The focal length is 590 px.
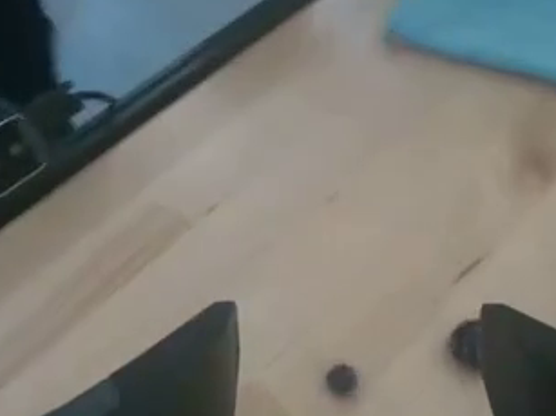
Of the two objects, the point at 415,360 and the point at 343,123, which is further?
the point at 343,123

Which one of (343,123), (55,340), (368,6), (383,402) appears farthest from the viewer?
(368,6)

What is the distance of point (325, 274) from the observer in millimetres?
321

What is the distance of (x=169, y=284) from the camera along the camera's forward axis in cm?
32.5

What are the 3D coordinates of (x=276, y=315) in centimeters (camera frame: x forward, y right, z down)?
(30.8, -0.1, 5.8)

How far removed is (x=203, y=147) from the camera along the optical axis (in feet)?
1.26

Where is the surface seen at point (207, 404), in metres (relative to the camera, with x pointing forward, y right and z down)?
(0.087, -0.011, 0.030)

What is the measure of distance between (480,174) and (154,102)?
222 millimetres

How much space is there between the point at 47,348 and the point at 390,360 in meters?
0.18

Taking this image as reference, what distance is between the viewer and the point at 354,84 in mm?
408

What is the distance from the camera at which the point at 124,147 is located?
38.9 centimetres

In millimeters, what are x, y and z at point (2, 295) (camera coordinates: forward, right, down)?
(328, -155, 50)

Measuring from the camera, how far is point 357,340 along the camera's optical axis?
296 mm

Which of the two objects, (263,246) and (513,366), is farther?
(263,246)

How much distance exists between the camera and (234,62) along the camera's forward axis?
431mm

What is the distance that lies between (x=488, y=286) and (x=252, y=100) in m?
0.20

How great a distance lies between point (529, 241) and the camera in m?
0.32

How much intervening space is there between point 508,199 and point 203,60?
231 millimetres

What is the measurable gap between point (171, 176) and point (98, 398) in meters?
0.31

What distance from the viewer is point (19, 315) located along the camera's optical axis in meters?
0.32

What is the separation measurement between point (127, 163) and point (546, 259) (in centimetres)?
25.9

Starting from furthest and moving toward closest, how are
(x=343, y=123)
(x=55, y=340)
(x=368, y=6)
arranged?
(x=368, y=6) → (x=343, y=123) → (x=55, y=340)

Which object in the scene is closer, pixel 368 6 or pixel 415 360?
pixel 415 360
